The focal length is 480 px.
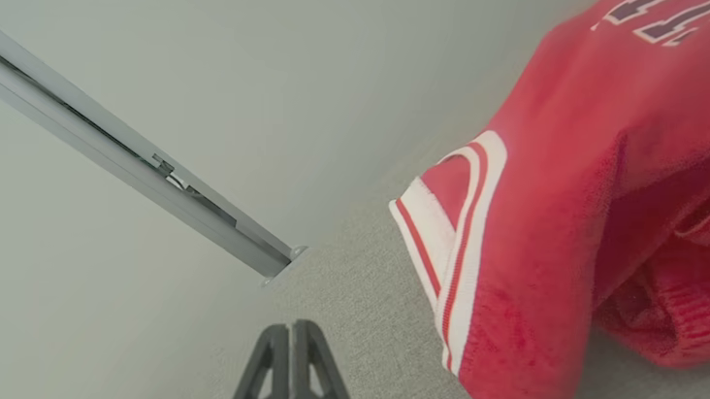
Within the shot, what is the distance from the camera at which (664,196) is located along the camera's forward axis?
0.144 metres

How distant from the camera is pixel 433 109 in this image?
0.702m

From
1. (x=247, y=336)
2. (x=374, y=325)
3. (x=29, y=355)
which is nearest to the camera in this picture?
(x=374, y=325)

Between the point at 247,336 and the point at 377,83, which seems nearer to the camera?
the point at 247,336

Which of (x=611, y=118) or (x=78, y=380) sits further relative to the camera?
(x=78, y=380)

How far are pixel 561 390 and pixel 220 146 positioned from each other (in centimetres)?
61.5

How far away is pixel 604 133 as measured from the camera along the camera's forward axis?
14.4 cm

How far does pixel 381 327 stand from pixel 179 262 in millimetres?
565

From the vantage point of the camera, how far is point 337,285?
35.8 centimetres

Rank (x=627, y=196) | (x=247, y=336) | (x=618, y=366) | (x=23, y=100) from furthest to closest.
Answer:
1. (x=23, y=100)
2. (x=247, y=336)
3. (x=618, y=366)
4. (x=627, y=196)

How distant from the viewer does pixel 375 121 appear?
2.305 ft

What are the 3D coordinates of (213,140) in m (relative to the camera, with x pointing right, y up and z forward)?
(-0.201, 0.084, 0.685)

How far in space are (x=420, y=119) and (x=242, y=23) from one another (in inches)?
10.44

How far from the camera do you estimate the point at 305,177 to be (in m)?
0.728

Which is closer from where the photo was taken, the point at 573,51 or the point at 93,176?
the point at 573,51

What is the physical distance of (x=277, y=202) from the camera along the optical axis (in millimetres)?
744

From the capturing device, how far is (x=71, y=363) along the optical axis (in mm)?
830

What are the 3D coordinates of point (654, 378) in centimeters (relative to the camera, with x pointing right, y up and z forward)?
(10.4, -6.2, 17.0)

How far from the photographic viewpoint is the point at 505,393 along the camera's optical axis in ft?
0.495

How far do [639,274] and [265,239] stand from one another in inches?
25.72

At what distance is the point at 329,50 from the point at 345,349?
0.455 meters

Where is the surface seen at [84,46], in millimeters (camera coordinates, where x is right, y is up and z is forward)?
(-342, 196, 609)

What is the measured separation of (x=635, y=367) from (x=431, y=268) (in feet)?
0.271
